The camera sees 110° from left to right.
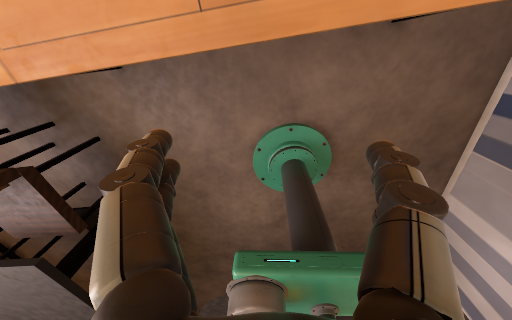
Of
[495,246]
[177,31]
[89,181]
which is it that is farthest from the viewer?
[89,181]

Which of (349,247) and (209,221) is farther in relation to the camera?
(349,247)

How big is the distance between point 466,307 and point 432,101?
4.945 feet

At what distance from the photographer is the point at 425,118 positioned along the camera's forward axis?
1115 millimetres

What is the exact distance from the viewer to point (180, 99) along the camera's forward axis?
1108 mm

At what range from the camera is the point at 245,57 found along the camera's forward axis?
98.0 centimetres

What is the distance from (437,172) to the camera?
1.31m

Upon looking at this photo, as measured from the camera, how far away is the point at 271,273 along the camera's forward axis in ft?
1.63

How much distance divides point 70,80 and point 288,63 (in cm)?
128.1

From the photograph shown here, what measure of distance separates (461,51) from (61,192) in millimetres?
2910

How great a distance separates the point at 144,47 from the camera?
11.69 inches

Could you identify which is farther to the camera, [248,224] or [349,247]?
[349,247]

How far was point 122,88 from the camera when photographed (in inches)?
42.76

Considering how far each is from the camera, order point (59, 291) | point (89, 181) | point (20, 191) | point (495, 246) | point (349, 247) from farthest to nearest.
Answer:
point (349, 247)
point (89, 181)
point (495, 246)
point (59, 291)
point (20, 191)

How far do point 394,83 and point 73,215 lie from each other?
196.6 cm

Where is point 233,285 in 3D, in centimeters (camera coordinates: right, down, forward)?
(-6.5, 36.3, 52.3)

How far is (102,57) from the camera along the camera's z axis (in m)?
0.31

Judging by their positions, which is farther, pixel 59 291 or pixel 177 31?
pixel 59 291

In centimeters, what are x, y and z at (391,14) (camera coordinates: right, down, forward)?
(19.8, -21.3, 26.4)

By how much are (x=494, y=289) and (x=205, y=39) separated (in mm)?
2019

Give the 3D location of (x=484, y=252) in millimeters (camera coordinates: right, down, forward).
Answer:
(1453, 588, 1151)

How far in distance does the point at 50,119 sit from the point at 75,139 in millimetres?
173

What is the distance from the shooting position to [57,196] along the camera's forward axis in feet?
3.17
